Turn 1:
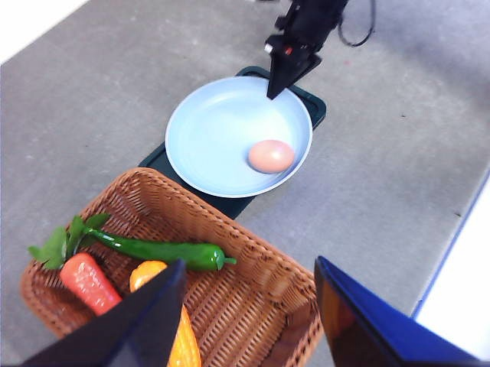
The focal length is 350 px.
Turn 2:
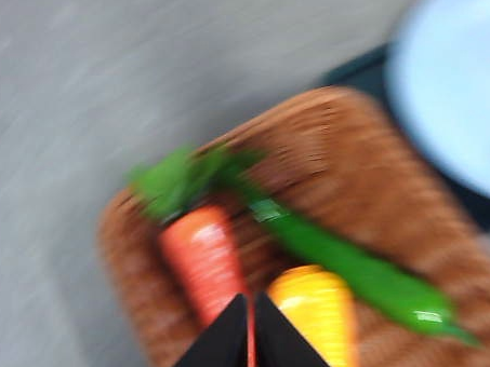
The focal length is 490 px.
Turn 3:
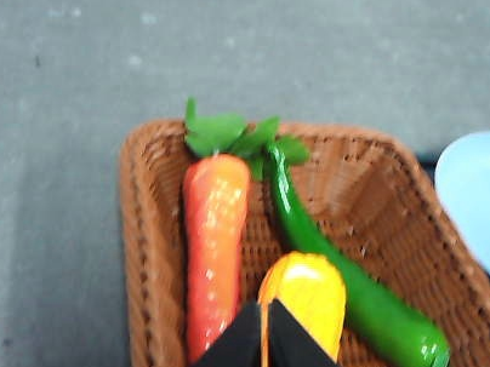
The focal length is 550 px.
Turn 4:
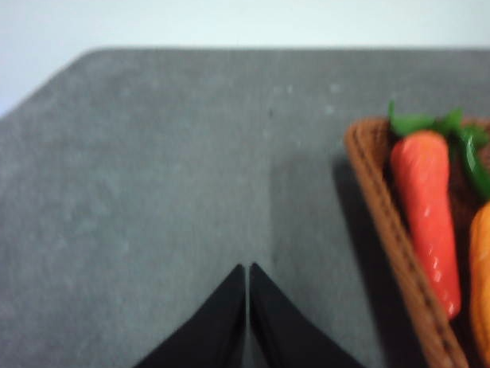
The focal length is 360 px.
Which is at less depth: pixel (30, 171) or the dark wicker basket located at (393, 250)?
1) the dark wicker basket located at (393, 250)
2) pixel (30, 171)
1
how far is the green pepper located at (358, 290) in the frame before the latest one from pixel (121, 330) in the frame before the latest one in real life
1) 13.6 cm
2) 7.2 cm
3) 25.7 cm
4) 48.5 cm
1
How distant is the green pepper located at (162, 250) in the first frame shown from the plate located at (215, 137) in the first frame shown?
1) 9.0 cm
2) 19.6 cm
2
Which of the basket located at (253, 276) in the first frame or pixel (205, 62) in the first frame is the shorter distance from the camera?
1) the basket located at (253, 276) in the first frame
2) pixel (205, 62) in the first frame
1
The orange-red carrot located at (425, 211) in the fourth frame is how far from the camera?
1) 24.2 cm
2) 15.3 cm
1
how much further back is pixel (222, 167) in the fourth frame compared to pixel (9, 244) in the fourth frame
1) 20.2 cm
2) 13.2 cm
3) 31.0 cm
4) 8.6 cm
4
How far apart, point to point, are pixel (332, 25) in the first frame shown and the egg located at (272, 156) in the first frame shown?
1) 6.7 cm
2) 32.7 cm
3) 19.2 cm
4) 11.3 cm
3
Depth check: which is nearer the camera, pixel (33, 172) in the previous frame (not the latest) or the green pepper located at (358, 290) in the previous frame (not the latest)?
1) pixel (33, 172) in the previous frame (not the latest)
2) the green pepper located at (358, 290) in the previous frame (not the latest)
2
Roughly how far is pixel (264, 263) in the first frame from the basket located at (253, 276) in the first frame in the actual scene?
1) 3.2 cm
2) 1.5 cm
1
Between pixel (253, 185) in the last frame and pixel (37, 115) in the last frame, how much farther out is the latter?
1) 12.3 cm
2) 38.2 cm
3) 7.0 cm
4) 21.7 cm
1
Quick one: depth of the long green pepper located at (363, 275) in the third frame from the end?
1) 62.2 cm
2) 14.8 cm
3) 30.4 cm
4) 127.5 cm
3
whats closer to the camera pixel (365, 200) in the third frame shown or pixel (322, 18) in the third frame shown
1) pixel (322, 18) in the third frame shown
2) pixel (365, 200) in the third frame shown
2
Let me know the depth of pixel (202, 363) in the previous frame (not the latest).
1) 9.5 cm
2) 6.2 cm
1
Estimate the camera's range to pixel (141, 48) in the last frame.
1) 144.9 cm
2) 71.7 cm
2
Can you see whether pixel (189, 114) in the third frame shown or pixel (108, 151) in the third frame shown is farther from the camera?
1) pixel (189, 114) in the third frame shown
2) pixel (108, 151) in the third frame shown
2
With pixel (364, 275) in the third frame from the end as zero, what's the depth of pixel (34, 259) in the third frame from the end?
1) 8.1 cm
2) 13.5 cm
1
